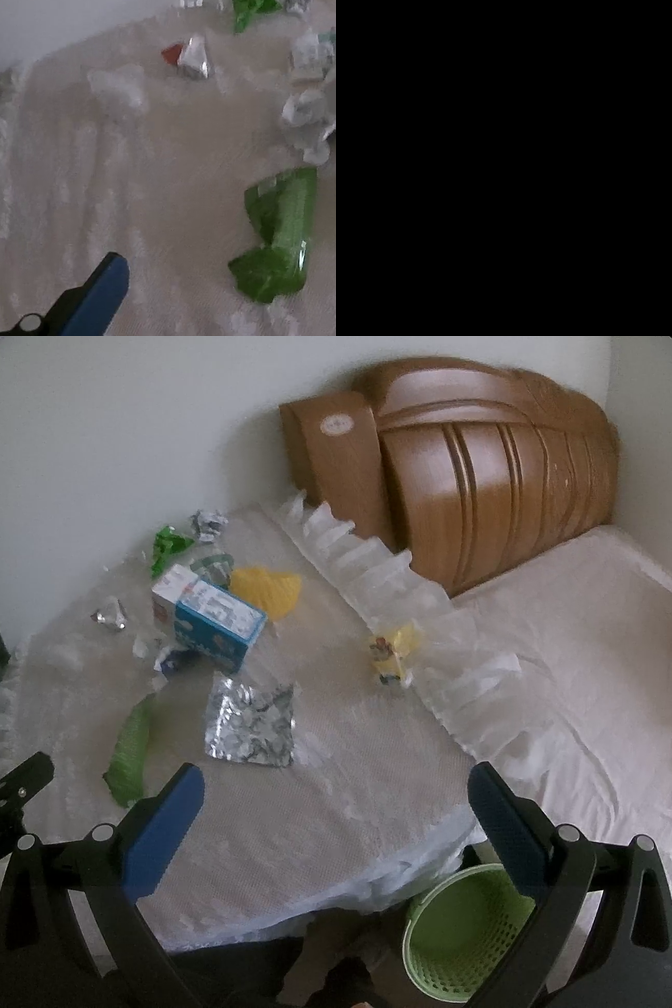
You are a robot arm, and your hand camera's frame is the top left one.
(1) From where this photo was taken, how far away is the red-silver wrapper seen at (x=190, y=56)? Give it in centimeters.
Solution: 35.5 centimeters
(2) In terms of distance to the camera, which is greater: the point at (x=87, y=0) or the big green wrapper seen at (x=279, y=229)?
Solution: the point at (x=87, y=0)
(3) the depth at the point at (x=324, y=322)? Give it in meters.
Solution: 0.190 meters
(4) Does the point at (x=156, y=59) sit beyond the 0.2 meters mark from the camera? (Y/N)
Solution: Y
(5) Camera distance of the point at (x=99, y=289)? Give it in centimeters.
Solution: 9.5 centimeters
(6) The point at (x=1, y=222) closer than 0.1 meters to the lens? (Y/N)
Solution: N
